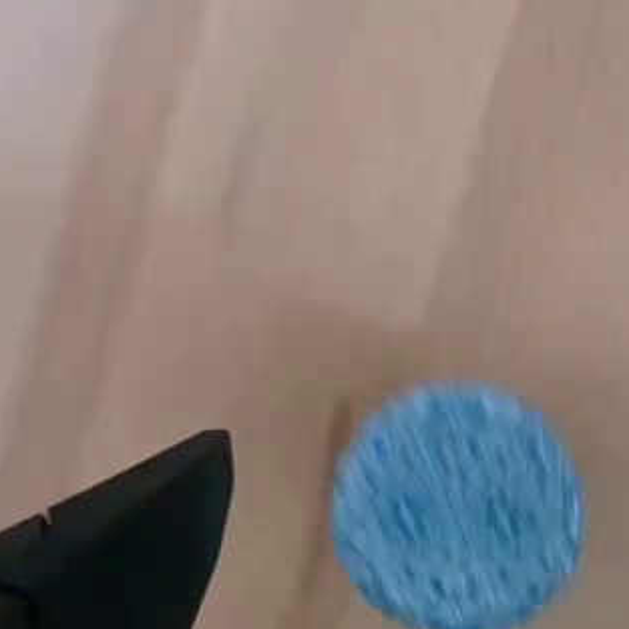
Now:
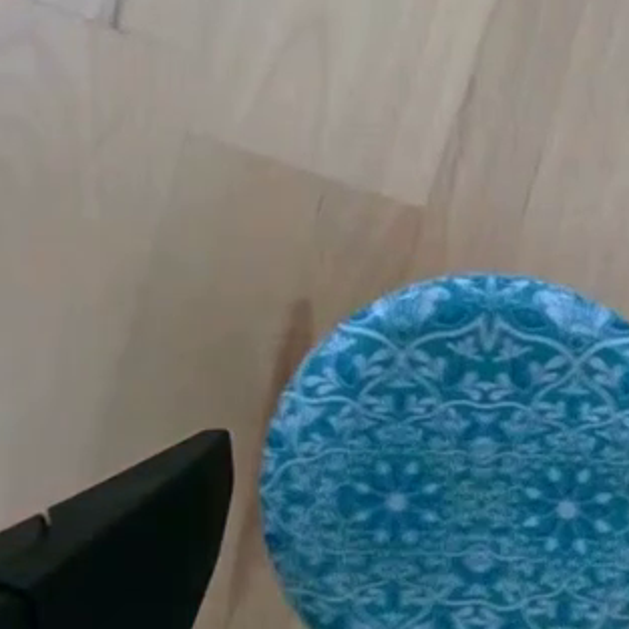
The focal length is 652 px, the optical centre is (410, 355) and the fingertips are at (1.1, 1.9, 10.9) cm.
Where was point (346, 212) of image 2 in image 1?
[370, 336]
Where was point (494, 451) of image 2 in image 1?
[461, 489]
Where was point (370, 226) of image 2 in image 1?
[385, 345]
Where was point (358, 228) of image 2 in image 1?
[378, 346]
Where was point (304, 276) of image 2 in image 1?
[345, 381]
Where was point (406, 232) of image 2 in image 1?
[408, 349]
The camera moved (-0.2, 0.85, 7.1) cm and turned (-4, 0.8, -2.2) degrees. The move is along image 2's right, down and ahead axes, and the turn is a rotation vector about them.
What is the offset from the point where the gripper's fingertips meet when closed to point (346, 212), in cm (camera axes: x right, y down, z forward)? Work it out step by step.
In image 1: (370, 336)
Lens distortion: small
With the camera's turn undone = (370, 336) rotated by (4, -0.8, 2.2) degrees = (362, 289)
Shift in y = 289 - 212 = 77 px
Pixels from centre = 289 - 355 = -66 px
Depth = (focal length · move down - pixels from centre · move ahead) / shift = (652 · 0.85 - (-66) · 7.1) / 77 = (554.2 - (-468.6)) / 77 = 1022.8 / 77 = 13.3 cm
Right of the camera = (x - centre x) · depth / focal length = (346 - 410) · 13.3 / 652 = -1.3 cm
Down from the camera = (y - centre y) · depth / focal length = (212 - 355) · 13.3 / 652 = -2.9 cm
From the fingertips = (right, down, depth) - fingertips = (-1.3, -2.9, 13.3) - (1.1, 1.9, 10.9) = (-2.4, -4.8, 2.4) cm
Between the fingers? no
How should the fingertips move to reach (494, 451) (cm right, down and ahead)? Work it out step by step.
In image 1: (461, 489)
Lens distortion: small
With the camera's turn undone = (461, 489) rotated by (4, -0.8, 2.2) degrees = (447, 444)
Shift in x = 447 - 494 = -47 px
Pixels from centre = 447 - 410 = 37 px
Depth = (focal length · move right - pixels from centre · move ahead) / shift = (652 · (-0.2) - 37 · 7.1) / (-47) = (-130.4 - 262.7) / (-47) = -393.1 / (-47) = 8.4 cm
Right of the camera = (x - centre x) · depth / focal length = (494 - 410) · 8.4 / 652 = 1.1 cm
Down from the camera = (y - centre y) · depth / focal length = (451 - 355) · 8.4 / 652 = 1.2 cm
From the fingertips = (right, down, depth) - fingertips = (1.1, 1.2, 8.4) - (1.1, 1.9, 10.9) = (0.0, -0.7, -2.5) cm
Between the fingers? maybe
